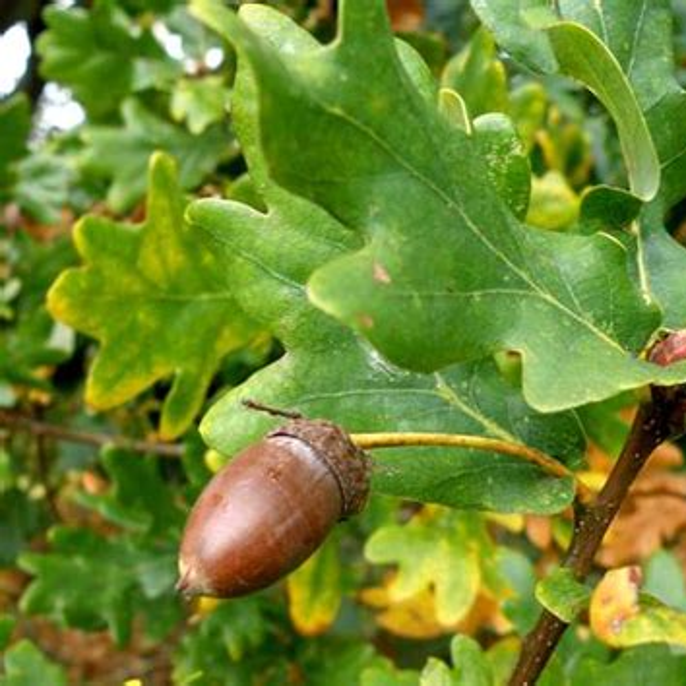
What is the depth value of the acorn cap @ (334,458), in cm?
The camera is 29.3 cm from the acorn cap @ (334,458).
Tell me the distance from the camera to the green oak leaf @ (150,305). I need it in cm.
39.5 cm or so.
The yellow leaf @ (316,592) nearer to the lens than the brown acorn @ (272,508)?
No.
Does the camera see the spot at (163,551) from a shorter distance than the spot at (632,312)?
No.
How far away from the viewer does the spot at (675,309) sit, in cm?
The depth is 31.2 cm.
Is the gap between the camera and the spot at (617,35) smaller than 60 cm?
Yes.
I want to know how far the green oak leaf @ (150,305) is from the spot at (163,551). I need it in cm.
Approximately 7.4 cm.
